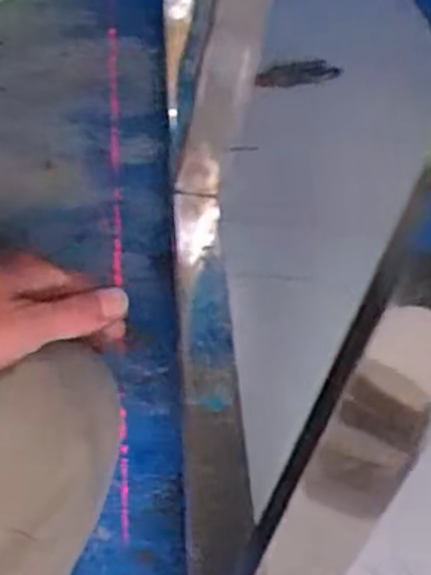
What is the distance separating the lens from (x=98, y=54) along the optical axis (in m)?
2.00

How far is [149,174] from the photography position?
1.67m

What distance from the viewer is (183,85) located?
62.67 inches

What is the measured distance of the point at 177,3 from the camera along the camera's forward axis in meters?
2.15

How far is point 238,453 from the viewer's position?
0.83m

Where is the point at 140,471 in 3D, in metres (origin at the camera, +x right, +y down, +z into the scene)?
(-0.097, 0.240, 1.064)

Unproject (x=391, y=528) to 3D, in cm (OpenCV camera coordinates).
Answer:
(16.4, 22.7, 78.6)

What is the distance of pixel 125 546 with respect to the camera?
0.99m

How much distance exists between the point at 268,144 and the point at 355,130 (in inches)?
6.09

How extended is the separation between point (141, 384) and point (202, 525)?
43.1 centimetres

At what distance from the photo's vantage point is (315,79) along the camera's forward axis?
61.36 inches

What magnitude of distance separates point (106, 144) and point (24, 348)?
51.69 inches

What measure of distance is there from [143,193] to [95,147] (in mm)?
237

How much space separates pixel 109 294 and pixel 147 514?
59.8 cm

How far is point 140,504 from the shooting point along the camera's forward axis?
1.02m

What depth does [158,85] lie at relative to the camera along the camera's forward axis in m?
1.98

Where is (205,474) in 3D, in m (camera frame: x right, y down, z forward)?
(-0.009, 0.187, 0.821)
